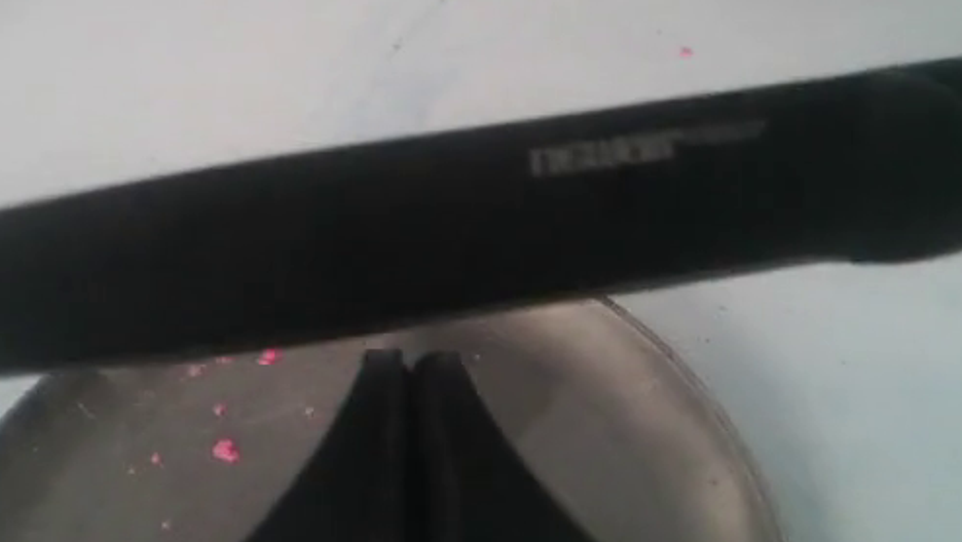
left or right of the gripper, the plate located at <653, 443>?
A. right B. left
A
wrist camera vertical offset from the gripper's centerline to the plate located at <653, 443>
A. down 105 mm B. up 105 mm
A
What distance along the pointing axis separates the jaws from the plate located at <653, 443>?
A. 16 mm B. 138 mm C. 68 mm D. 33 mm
B
